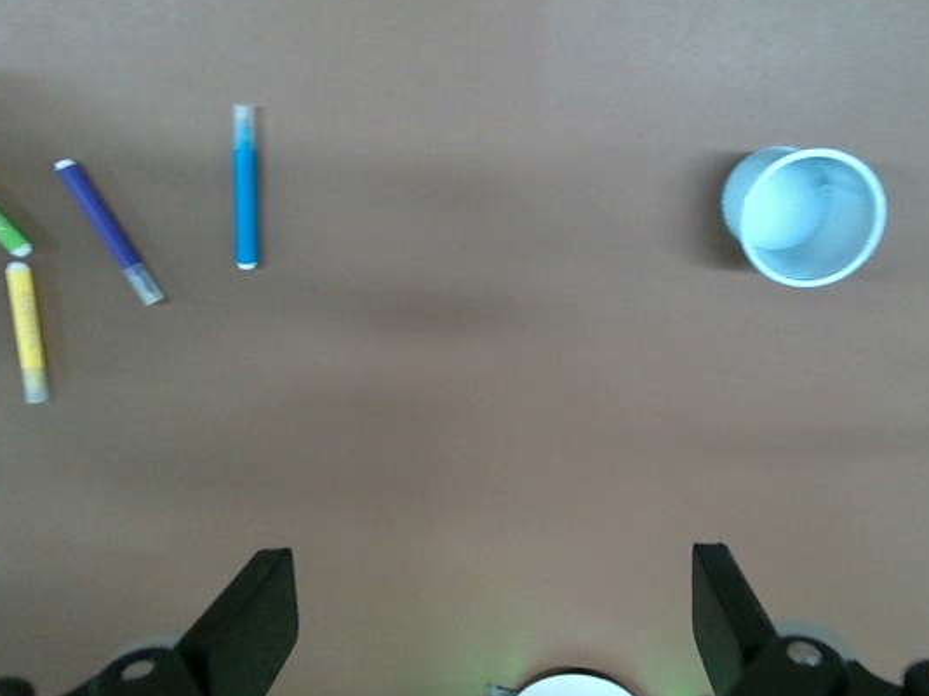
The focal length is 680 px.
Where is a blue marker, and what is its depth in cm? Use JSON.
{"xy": [70, 171], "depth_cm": 53.9}
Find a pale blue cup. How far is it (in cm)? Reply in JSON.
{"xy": [804, 209], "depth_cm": 51.6}
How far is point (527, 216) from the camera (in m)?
0.536
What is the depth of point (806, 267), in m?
0.468
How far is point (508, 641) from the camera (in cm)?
66.7
